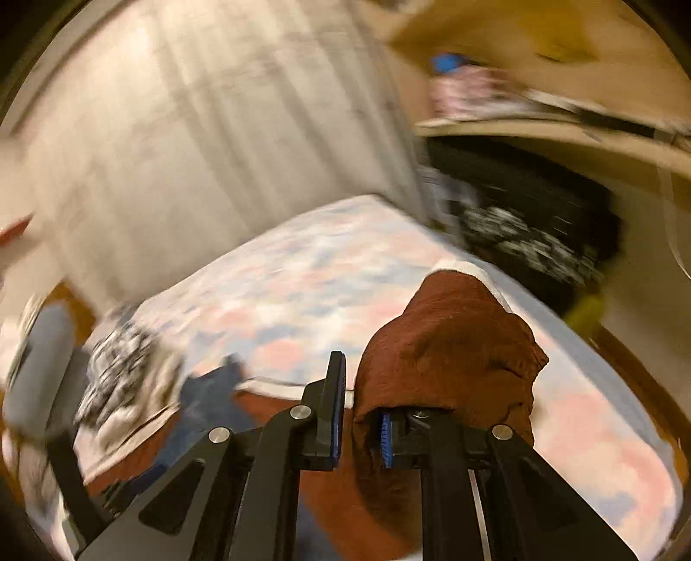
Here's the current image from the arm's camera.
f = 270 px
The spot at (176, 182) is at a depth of 42.4 inches.
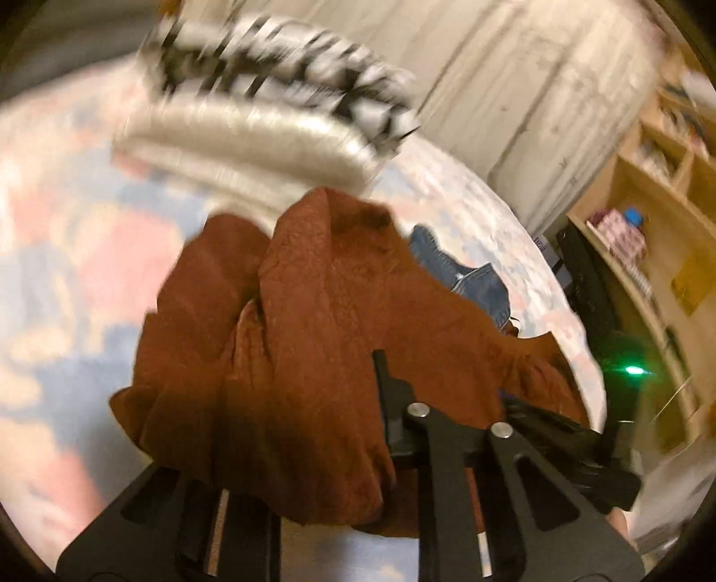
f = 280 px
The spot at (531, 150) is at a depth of 41.1 inches.
